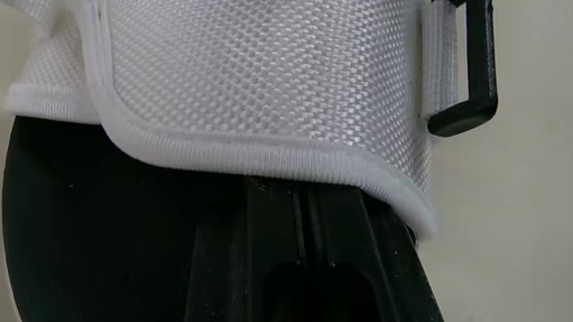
- How long does the white ribbed strap at (439, 16) measure from end to end? I need it in m. Reply in plain English.
- The overall length of the white ribbed strap at (439, 16) works out to 0.023 m.
